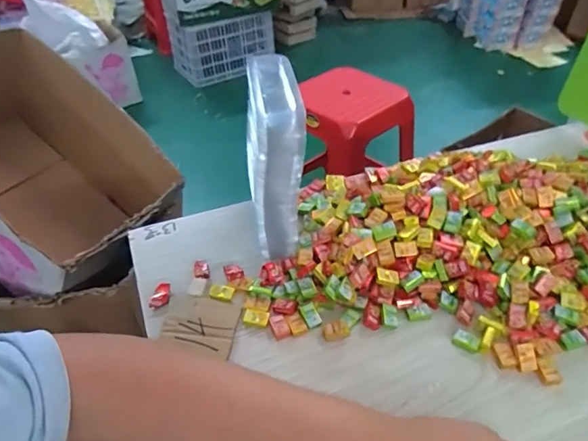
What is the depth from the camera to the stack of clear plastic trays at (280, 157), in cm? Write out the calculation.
Edge pixels: (276, 54), (276, 259)
Physical size parallel to the image plane ≈ 23.9 cm
Apparent size = 259 - 54 = 205 px
Focal length ≈ 460 px
Distance = focal length · physical size / apparent size = 460 · 23.9 / 205 = 53.6 cm
